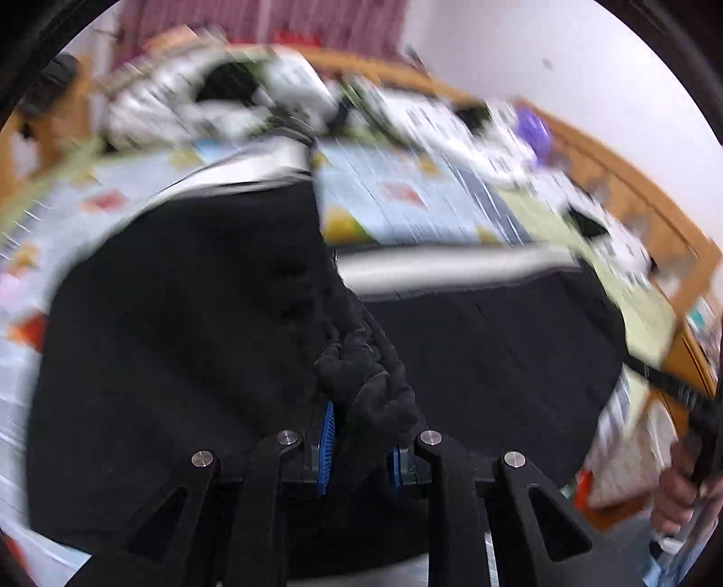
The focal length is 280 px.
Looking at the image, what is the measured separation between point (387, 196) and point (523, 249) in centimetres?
22.4

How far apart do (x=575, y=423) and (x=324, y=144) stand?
629 mm

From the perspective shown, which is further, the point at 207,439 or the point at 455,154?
the point at 455,154

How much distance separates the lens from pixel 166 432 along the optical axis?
0.406ft

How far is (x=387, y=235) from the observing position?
32.9 centimetres

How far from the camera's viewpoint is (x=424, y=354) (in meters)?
0.21

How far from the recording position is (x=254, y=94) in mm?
416

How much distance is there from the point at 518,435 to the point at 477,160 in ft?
2.53

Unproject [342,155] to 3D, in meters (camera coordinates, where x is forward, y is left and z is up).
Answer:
(0.488, 0.029, 0.316)

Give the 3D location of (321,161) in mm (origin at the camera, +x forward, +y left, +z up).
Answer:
(448, 63, 278)

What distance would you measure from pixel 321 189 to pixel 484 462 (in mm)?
389

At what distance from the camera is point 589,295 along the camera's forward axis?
29.6cm

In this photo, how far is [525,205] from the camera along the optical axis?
65.0 cm

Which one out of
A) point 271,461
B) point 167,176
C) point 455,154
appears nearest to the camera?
point 271,461

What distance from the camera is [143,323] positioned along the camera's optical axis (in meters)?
0.16

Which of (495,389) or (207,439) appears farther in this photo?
(495,389)

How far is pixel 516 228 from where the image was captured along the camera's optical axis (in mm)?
459
